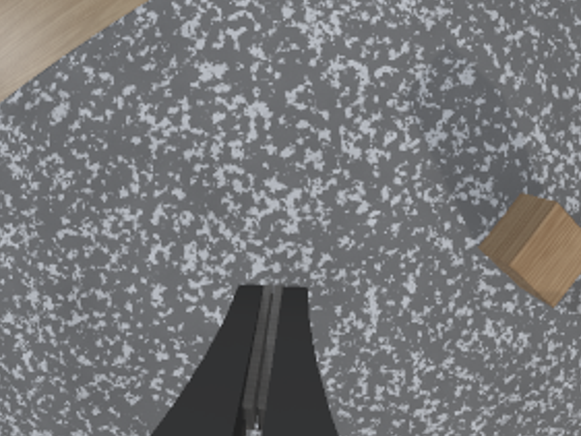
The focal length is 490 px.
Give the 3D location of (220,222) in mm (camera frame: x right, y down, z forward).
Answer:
(-37, 2, 258)

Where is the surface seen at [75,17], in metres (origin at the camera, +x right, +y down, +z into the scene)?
(-0.405, -0.362, 0.792)

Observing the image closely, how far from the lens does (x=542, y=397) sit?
0.943 ft

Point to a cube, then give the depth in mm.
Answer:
(538, 246), 225 mm

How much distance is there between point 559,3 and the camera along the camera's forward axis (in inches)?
9.58

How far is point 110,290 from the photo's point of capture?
0.26m

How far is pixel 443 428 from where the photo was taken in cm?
28.7

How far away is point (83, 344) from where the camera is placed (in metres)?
0.27

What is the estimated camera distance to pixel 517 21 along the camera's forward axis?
0.803 feet

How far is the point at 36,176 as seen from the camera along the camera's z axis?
250mm

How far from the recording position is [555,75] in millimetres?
251
